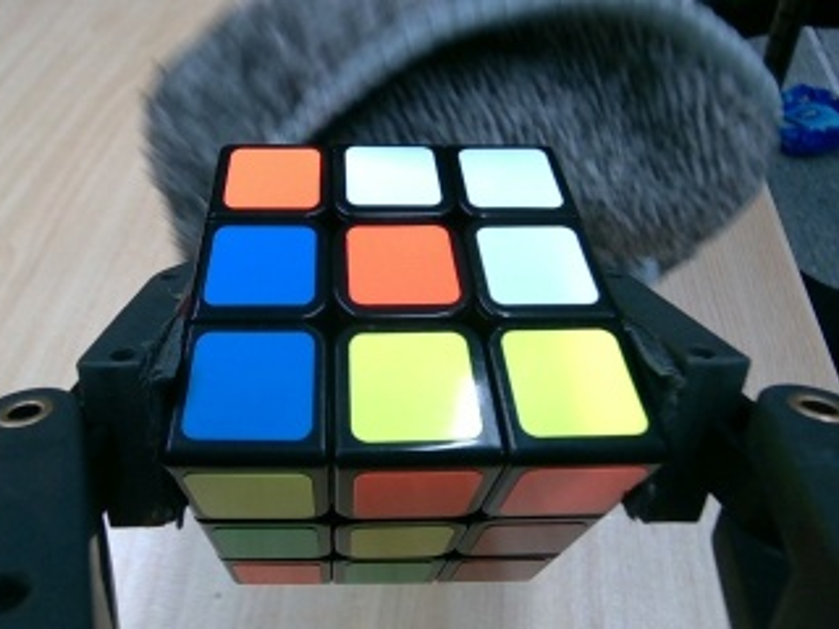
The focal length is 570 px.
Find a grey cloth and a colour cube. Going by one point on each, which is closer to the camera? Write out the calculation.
Grey cloth: pixel (625, 82), depth ≈ 10.8 cm
Colour cube: pixel (412, 436), depth ≈ 7.0 cm
Depths: 7.0 < 10.8
Answer: colour cube
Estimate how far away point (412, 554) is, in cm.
9.5
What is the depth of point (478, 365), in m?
0.075
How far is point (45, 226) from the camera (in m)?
0.295
